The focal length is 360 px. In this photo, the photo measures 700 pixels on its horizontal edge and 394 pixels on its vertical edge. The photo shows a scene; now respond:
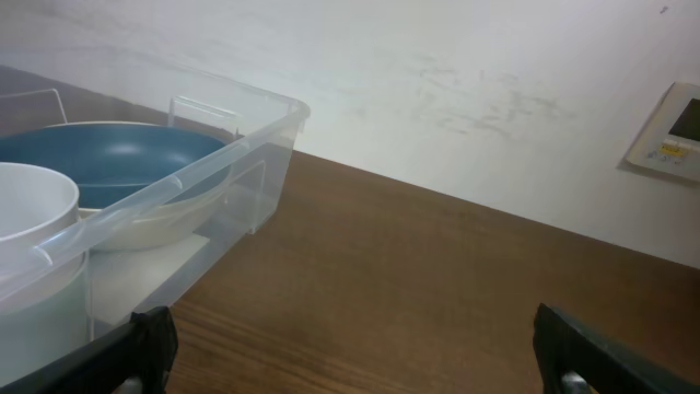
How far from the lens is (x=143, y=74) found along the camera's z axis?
464 mm

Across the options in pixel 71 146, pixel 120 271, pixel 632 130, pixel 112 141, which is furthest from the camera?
pixel 632 130

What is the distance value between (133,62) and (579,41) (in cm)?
61.2

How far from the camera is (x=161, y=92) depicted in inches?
18.38

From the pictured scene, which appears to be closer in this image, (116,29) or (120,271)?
(120,271)

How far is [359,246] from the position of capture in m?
0.427

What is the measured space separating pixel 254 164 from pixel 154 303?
0.147m

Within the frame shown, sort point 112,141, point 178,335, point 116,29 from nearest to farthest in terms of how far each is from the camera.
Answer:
point 178,335, point 112,141, point 116,29

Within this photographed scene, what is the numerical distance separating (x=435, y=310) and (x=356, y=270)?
0.092 m

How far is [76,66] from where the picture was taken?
1.338 feet

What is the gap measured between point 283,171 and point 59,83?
26.9 cm

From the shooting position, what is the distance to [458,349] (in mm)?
324

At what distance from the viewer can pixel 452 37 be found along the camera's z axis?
534mm

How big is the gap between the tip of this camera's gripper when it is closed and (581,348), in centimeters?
5.4

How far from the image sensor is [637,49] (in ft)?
1.601

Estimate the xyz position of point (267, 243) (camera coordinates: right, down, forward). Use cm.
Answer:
(-8.8, 5.3, 39.4)

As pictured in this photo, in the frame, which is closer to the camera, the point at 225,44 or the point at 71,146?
the point at 71,146

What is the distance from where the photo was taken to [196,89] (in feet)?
1.488

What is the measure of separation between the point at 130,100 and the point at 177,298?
31.5 centimetres

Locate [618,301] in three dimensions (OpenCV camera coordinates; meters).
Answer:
(0.351, 0.137, 0.454)

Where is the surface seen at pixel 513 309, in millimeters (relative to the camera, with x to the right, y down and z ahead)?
(186, 126, 393)

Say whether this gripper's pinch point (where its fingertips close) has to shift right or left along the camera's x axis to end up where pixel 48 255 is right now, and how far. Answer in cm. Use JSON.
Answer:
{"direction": "left", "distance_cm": 13.0}

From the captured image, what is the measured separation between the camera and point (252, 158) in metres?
0.334

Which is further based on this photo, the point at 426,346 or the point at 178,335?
the point at 426,346

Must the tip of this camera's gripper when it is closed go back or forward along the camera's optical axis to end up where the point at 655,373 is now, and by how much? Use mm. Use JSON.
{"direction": "back", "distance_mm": 34}

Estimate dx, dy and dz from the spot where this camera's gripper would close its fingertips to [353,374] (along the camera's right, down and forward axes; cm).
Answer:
(0.6, 10.6, 18.2)

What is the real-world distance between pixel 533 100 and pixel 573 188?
170 millimetres
